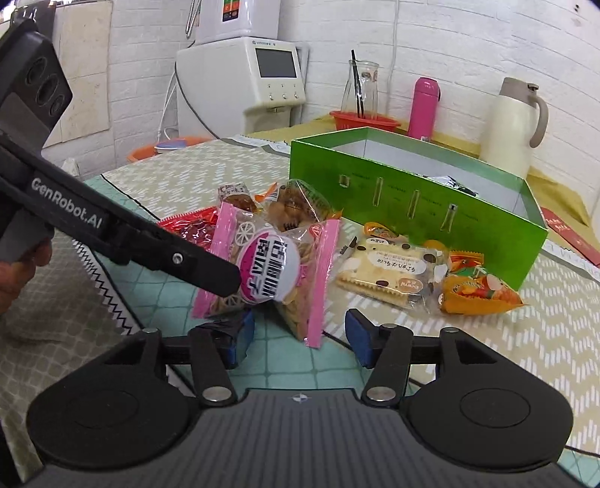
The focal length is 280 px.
Along the camera's viewing axis, the spot at (128, 199) is thirty-one centimetres out.
From the look of it, the spot at (155, 419) is four centimetres from the camera.
Comparing how far the spot at (229, 147) and the spot at (365, 293) are from the camera, the nearer is the spot at (365, 293).
